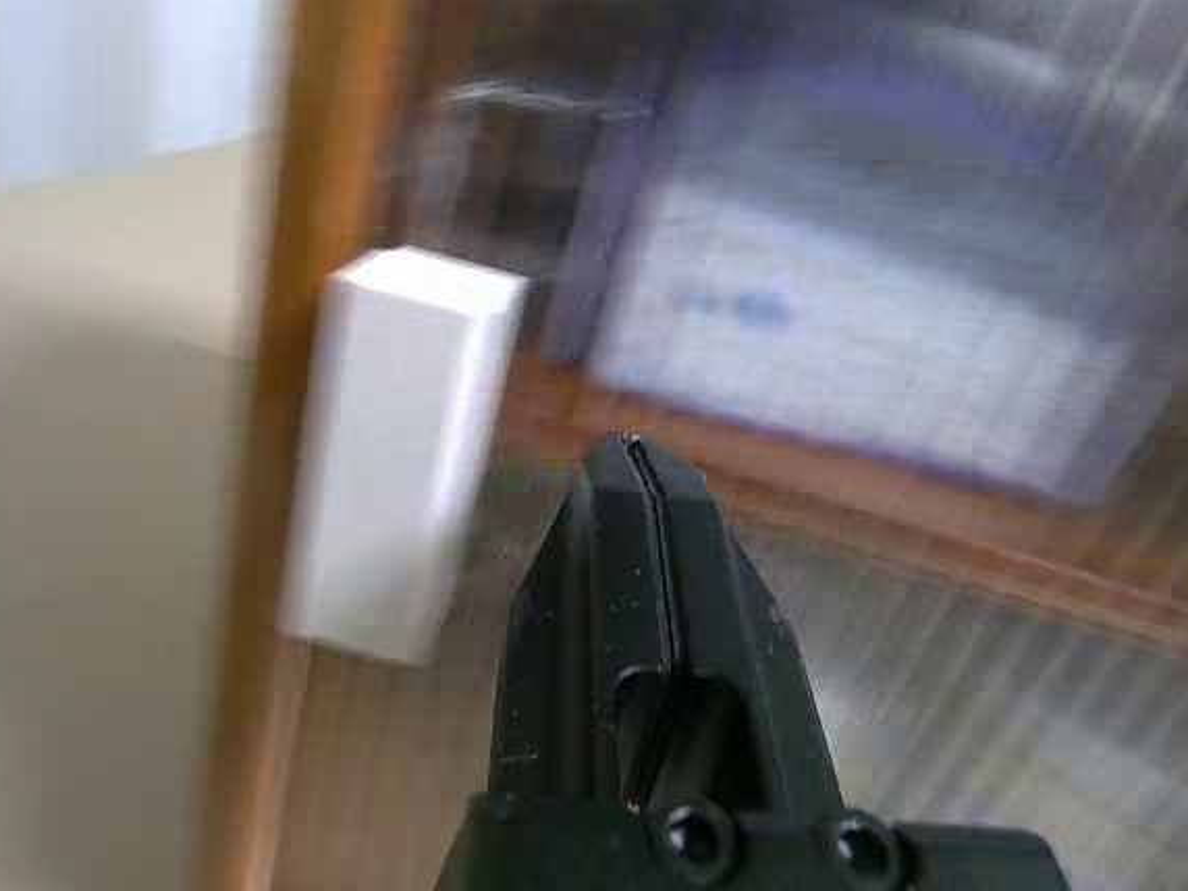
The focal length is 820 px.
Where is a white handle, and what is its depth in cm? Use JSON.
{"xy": [397, 445], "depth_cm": 9.9}
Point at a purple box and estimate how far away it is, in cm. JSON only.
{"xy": [883, 308], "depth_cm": 11.5}
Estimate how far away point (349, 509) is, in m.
0.102
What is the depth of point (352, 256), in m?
0.105
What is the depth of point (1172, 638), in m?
0.125
